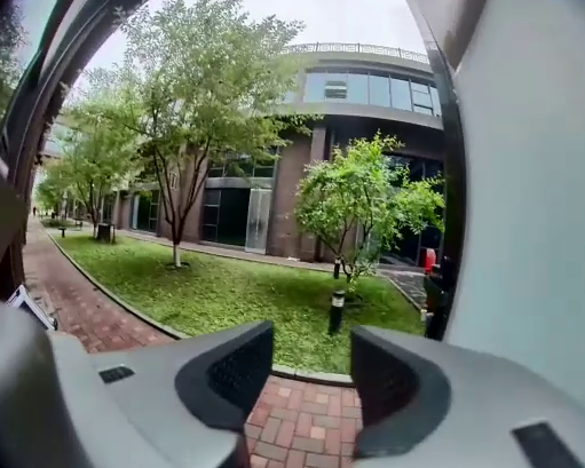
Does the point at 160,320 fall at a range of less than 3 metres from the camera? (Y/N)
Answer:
Y
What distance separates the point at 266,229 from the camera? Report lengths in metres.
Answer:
Somewhere near 6.794 metres.
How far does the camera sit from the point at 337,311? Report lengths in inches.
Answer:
Estimated at 66.8 inches.
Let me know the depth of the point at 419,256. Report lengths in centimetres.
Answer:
Its depth is about 529.4 centimetres.
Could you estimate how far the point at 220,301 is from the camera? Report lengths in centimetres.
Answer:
It's roughly 241.9 centimetres from the lens.
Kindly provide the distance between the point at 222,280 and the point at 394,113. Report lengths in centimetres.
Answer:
Somewhere around 759.9 centimetres.
